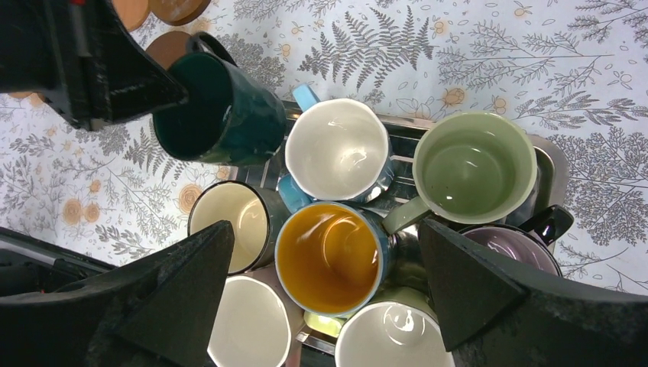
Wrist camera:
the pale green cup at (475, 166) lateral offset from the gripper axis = Right 14.7 centimetres.
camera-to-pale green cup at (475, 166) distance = 32.6 centimetres.
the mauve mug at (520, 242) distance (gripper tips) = 16.8 centimetres.
